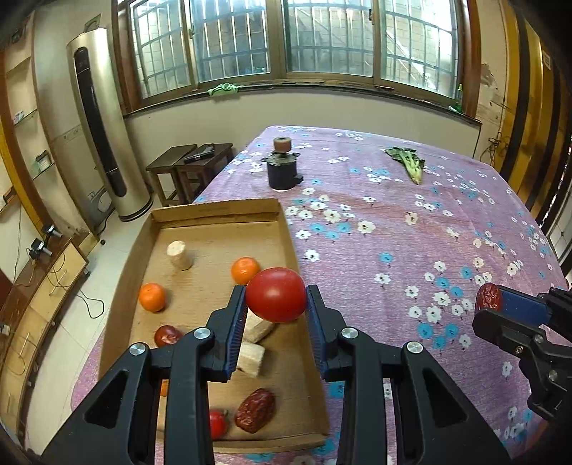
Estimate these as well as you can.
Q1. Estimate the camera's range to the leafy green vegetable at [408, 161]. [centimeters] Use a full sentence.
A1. Along the camera's viewing axis, the leafy green vegetable at [408, 161] is 46.7 centimeters out.

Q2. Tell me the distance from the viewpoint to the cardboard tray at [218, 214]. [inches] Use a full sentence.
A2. From the lens, the cardboard tray at [218, 214] is about 12.7 inches away.

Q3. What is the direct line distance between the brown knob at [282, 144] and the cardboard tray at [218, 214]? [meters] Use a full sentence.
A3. Taking depth into account, the brown knob at [282, 144] and the cardboard tray at [218, 214] are 0.173 meters apart.

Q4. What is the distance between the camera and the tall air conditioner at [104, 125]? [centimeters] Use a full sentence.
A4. In this image, the depth of the tall air conditioner at [104, 125] is roughly 112.5 centimeters.

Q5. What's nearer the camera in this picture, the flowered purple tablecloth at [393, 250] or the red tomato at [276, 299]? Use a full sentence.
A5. The flowered purple tablecloth at [393, 250] and the red tomato at [276, 299] differ in depth, and the closer of them is the red tomato.

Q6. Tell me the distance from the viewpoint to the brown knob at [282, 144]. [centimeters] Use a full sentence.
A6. Measured from the camera, the brown knob at [282, 144] is 37.6 centimeters away.

